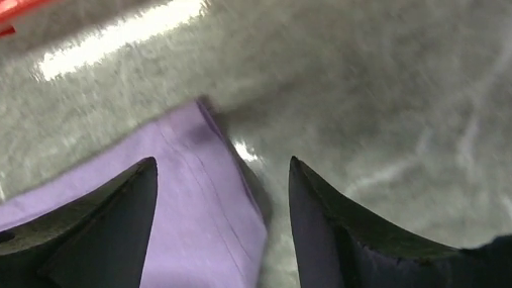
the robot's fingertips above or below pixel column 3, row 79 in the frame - below
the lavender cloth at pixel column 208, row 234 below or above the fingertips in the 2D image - below
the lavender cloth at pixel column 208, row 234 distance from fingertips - 5 centimeters
